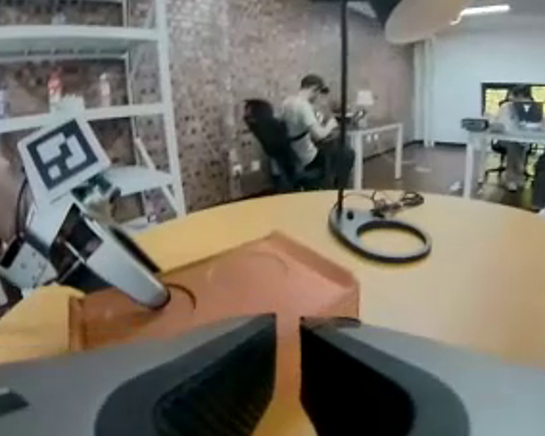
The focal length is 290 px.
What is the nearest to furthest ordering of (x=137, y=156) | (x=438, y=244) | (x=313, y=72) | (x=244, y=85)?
(x=438, y=244), (x=137, y=156), (x=244, y=85), (x=313, y=72)

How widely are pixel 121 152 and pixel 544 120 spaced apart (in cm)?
382.6

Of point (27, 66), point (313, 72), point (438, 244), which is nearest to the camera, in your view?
point (438, 244)

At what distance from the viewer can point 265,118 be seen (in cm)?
203.9

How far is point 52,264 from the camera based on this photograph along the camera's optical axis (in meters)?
0.213

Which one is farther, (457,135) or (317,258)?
(457,135)

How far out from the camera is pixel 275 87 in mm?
2733

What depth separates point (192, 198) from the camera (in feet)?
8.048

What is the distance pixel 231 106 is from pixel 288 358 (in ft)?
8.316

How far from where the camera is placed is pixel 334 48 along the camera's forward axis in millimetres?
3182

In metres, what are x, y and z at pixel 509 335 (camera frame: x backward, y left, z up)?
(-0.244, -0.243, -0.132)

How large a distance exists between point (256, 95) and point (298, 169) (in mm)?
957

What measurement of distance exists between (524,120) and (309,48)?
2412 millimetres

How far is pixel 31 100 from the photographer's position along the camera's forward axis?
1.384m

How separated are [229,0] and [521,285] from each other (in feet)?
9.294

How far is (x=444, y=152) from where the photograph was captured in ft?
14.543

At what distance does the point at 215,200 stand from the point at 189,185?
12.40 inches

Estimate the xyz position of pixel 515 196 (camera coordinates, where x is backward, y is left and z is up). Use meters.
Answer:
(-2.387, -2.463, 0.131)

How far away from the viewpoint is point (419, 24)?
11.69 inches

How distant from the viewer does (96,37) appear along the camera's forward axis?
1138 millimetres

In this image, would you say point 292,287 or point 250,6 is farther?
point 250,6

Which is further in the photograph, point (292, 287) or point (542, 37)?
point (542, 37)

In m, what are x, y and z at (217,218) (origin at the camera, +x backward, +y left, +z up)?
(-0.617, 0.117, -0.001)
